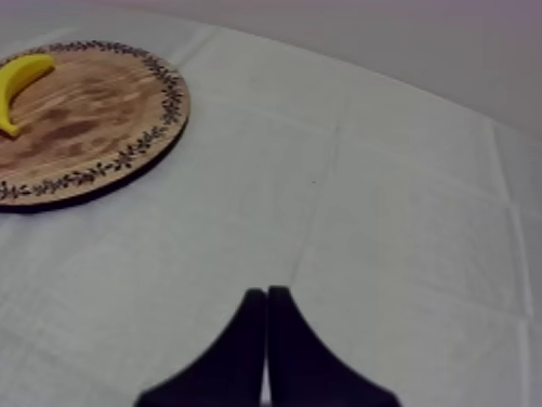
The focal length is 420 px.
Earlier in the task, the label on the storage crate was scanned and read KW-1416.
Input: How far from the camera would you say the banana located at column 12, row 90 is (cm)? Number only.
Output: 38.1
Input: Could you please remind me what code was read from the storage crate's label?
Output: The code read from the storage crate's label was KW-1416.
Input: Determine whether the spot at column 55, row 20 is positioned farther from the camera than the spot at column 409, row 263.
Output: Yes.
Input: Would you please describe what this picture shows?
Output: A yellow banana rests on a round wooden board with a dark leafy border, on a surface covered with a pale, creased cloth, with dark gripper fingers at the bottom edge.
Input: Can you tell if the spot at column 492, row 209 is closer to the camera than the spot at column 35, row 333?
Output: No.
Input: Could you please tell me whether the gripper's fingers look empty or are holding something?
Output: The gripper's fingers look empty.
